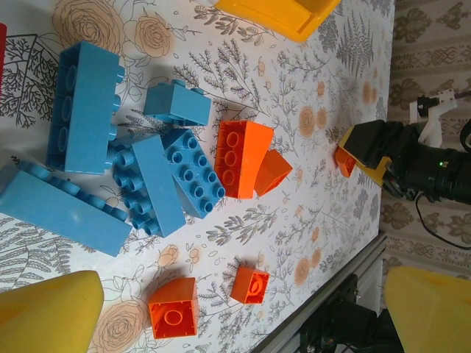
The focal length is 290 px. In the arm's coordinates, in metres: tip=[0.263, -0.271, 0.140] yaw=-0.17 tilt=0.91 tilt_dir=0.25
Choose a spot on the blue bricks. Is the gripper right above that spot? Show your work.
Blue bricks: pixel (158, 184)
Going straight down, the gripper lands at: (111, 228)
Gap right in the image ~ 0.030 m
Gap up in the image ~ 0.019 m
Image right, in the arm's axes = (cos(yaw), sin(yaw)) = (cos(-0.17), sin(-0.17)) = (0.986, -0.169)
Image up, in the arm's axes = (-sin(yaw), cos(yaw)) = (0.169, 0.986)
Move = gap right * image right + gap up * image up = 0.030 * (0.986, -0.169) + 0.019 * (0.169, 0.986) = (0.033, 0.014) m
Goal = tip + move = (0.263, -0.271) + (0.033, 0.014) = (0.296, -0.257) m
Distance to move = sqrt(0.033**2 + 0.014**2) = 0.036 m
Lined up (within 0.02 m)? 0.036 >= 0.02, so no
